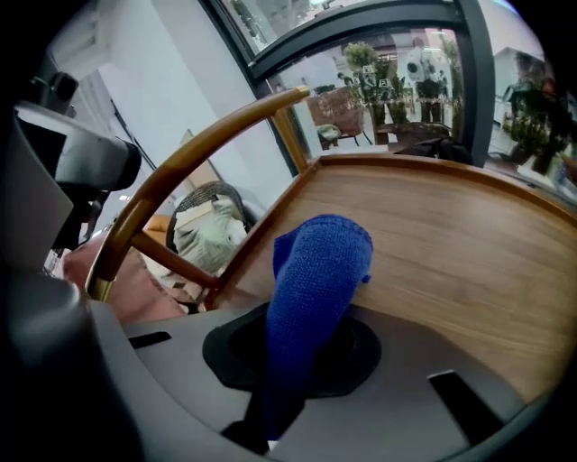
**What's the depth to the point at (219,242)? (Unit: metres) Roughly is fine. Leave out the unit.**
0.50

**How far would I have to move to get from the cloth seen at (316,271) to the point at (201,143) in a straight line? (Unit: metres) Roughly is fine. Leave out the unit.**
0.15

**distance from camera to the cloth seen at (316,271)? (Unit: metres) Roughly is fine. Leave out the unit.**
0.06

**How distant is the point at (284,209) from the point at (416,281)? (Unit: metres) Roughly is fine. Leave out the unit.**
0.17

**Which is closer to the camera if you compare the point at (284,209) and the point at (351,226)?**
point at (351,226)

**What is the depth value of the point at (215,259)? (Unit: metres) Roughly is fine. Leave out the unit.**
0.50

